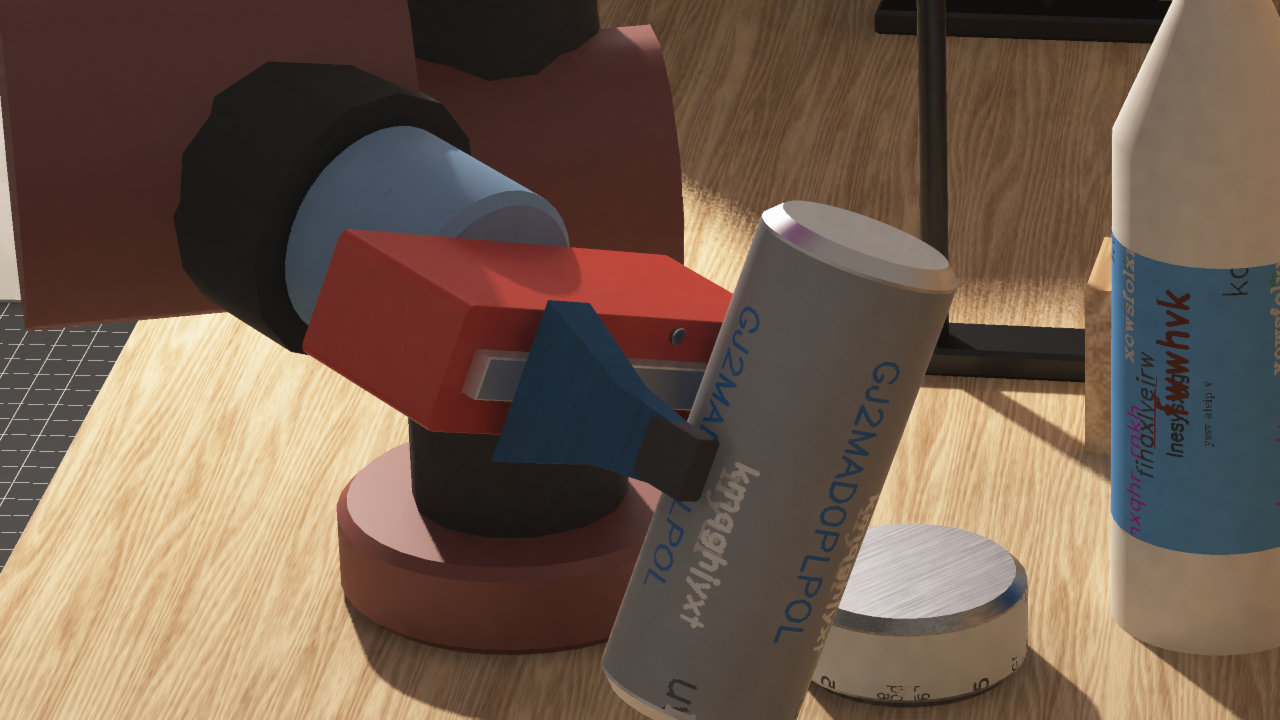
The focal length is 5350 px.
- Pick the farther one: the surface at (507, 612) or the surface at (327, 164). Format: JSON
- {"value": "surface at (507, 612)"}
- what depth is the can near (781, 467) at
(Unit: metres) Format: JSON
- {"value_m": 1.35}
- In the actual world, the can near (781, 467) is how far from the surface at (188, 387) in metres? Format: JSON
- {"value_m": 0.84}
- Is it the surface at (188, 387) or the surface at (689, 274) that's closer to the camera? Format: JSON
- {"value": "surface at (689, 274)"}
- Depth to the surface at (1269, 652), please. (Unit: metres) Format: JSON
- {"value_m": 1.91}
- How much distance lies between the surface at (605, 717) and the surface at (327, 164), point to point in metres? Format: JSON
- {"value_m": 0.47}
